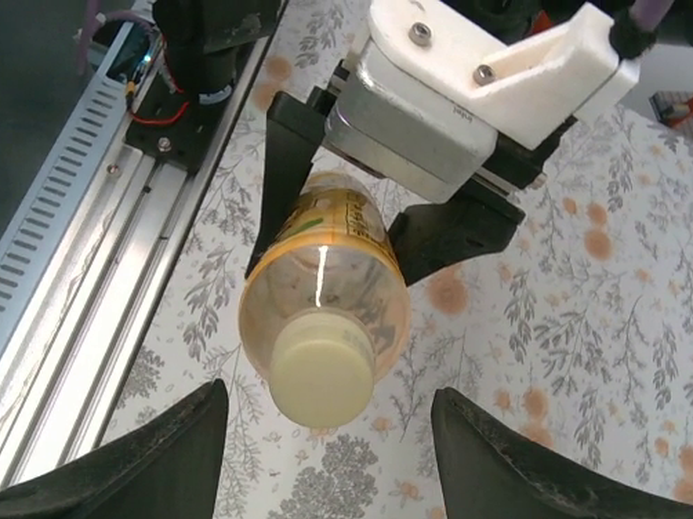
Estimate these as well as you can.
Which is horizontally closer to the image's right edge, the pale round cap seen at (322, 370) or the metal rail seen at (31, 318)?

The pale round cap

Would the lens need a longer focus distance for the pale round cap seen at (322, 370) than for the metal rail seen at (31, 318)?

No

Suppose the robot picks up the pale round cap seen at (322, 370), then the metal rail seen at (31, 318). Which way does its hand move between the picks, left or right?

Left

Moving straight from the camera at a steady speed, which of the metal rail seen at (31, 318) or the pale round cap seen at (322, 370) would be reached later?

The metal rail

